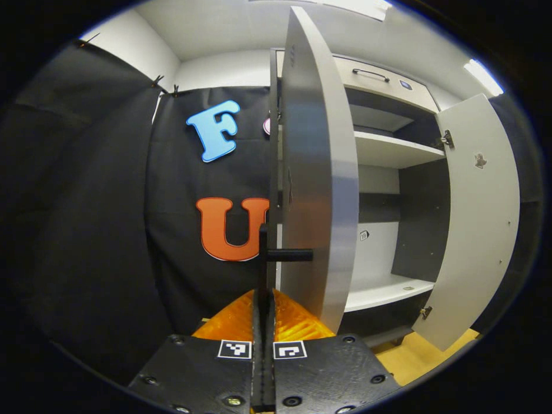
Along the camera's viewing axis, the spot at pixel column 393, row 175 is 567 mm out.
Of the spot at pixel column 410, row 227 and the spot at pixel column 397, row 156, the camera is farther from the spot at pixel column 410, row 227.
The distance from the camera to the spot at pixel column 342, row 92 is 96 mm.
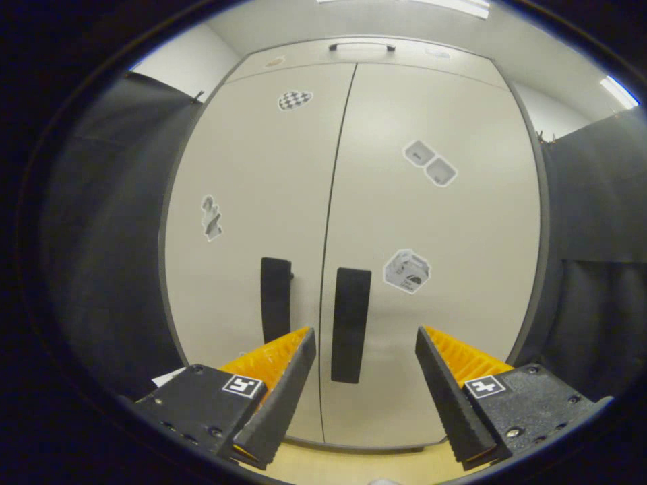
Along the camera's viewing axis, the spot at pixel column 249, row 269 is 235 mm out.
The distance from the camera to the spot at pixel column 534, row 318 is 156 mm.
